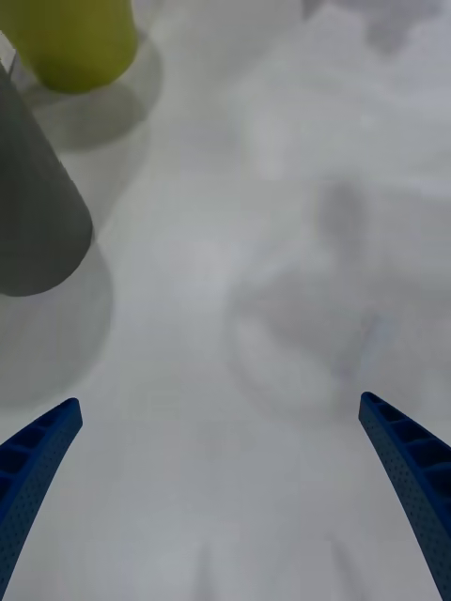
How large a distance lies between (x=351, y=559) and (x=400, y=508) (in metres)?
0.067

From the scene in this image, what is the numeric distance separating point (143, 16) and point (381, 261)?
485mm

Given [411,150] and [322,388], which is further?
[411,150]

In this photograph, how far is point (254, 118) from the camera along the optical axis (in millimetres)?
475

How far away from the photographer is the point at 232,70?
49.6 centimetres

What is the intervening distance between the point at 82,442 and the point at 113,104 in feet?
1.403

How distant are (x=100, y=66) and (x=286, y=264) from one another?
0.356 metres

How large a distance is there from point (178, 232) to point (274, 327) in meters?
0.160

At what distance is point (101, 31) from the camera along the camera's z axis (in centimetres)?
44.1

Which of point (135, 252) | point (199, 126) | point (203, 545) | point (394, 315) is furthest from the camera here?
point (199, 126)

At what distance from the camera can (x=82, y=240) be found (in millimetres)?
421

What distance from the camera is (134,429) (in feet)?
1.268

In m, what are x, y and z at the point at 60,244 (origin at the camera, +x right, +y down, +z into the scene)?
(-0.170, -0.060, 0.381)

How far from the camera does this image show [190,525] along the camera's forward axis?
1.185 feet

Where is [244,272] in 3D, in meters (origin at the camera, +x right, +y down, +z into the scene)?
(0.024, -0.034, 0.423)

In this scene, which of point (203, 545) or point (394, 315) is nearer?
point (203, 545)

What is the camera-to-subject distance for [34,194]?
1.017 feet

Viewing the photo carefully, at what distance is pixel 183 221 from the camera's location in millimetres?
444

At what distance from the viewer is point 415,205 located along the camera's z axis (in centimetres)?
43.1

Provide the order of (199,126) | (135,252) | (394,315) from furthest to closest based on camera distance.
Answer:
(199,126)
(135,252)
(394,315)

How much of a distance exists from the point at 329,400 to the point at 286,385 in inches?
1.84

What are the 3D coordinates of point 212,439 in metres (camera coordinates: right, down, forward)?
(-0.012, 0.141, 0.380)

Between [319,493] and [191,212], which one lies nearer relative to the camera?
[319,493]
